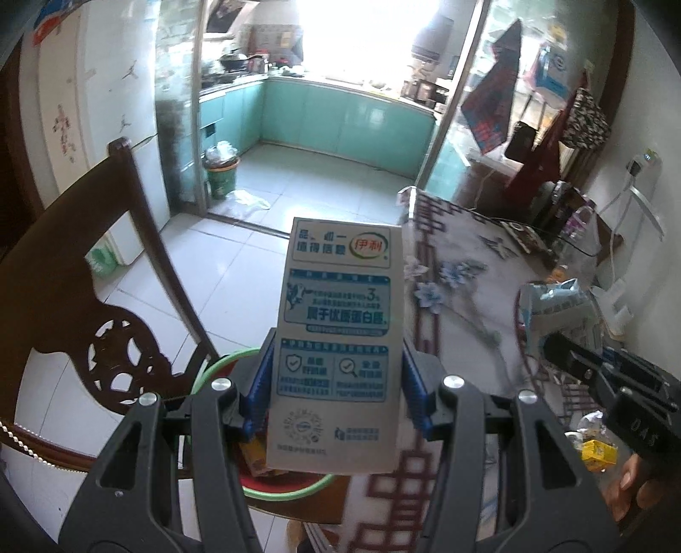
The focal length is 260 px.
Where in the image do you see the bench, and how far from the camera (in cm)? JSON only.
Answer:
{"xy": [468, 306], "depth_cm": 42.7}

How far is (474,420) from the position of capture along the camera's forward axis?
0.057 m

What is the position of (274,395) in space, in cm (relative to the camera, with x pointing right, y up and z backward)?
(-2.4, -4.9, -8.9)

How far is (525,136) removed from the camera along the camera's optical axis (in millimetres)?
806

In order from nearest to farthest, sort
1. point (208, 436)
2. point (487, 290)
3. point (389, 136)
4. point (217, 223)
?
point (208, 436) → point (487, 290) → point (217, 223) → point (389, 136)

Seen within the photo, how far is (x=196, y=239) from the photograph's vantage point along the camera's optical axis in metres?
1.410

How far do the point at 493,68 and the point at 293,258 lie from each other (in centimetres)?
114.5

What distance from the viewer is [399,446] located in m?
0.250

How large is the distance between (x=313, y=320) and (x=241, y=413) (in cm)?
4.5

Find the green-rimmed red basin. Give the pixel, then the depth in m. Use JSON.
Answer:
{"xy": [294, 489], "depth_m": 0.257}

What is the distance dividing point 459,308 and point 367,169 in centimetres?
234.1

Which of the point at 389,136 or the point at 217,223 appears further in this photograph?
the point at 389,136

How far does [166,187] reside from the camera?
1.437 metres

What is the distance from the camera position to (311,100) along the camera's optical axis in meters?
2.152

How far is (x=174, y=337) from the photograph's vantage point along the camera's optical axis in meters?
0.984

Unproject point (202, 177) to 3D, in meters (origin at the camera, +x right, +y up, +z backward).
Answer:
(-0.846, 0.556, -1.402)

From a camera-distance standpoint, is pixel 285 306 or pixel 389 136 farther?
pixel 389 136

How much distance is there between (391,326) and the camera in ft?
0.329

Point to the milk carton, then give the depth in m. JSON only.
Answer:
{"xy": [338, 340], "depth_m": 0.097}

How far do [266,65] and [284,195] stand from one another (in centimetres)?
159.5
